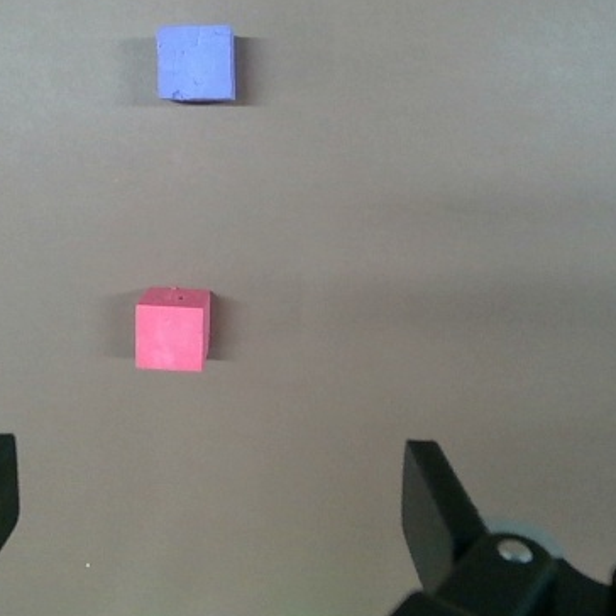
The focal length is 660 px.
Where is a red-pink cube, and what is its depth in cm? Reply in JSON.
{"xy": [175, 329], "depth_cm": 57.7}
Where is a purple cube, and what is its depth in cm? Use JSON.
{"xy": [198, 65], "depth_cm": 54.1}
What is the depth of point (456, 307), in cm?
62.4
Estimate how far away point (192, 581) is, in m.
0.679
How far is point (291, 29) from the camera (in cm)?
58.9
